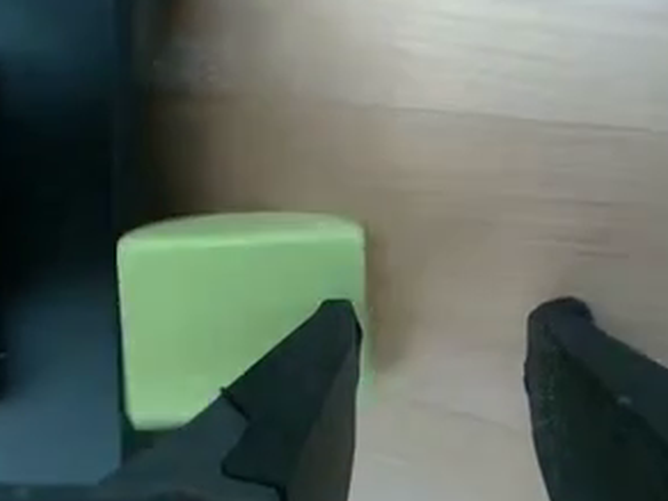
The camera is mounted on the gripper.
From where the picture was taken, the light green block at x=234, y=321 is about 10.4 cm away.
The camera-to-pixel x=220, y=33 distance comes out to 10.3 cm.
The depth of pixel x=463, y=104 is 9.0 cm.
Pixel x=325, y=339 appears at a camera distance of 9.1 cm.
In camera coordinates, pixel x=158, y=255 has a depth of 10.3 cm.
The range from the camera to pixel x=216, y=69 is 10.5 cm.
